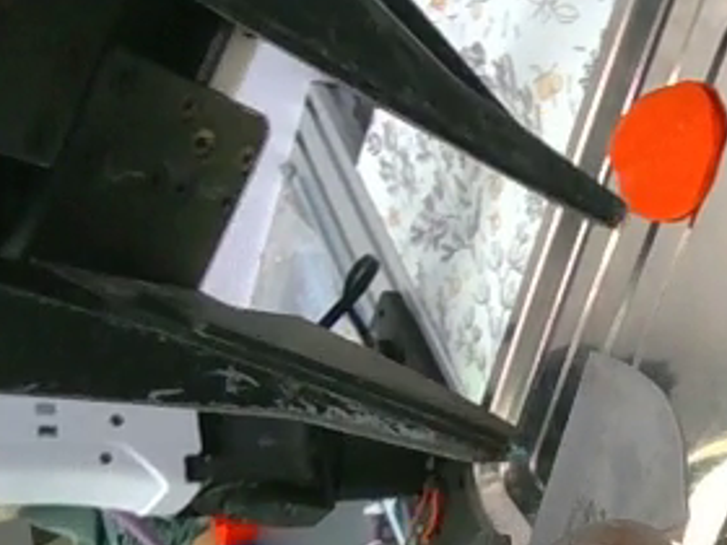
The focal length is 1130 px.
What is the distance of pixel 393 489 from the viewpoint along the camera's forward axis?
2.060 feet

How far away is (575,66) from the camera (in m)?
0.537

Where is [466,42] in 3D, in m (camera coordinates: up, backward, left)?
(0.125, -0.639, -0.059)

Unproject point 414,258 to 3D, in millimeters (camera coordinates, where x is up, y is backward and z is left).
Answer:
(8, -692, -32)

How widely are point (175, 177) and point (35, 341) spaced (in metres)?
0.053

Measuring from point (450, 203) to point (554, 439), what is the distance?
0.559 feet

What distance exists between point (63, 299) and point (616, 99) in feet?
1.161

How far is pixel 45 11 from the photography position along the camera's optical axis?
192 mm

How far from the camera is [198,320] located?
0.199 metres

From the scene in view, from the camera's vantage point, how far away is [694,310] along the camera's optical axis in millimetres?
443

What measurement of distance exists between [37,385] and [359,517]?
0.585m

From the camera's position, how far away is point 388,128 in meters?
0.735

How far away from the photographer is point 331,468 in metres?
0.597

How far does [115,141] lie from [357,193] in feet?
1.839

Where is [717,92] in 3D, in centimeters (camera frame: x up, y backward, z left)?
(7.2, -43.7, -13.9)

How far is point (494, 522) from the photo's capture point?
569 millimetres

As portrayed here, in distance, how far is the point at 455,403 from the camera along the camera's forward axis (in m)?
0.216

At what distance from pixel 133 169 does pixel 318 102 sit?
631mm
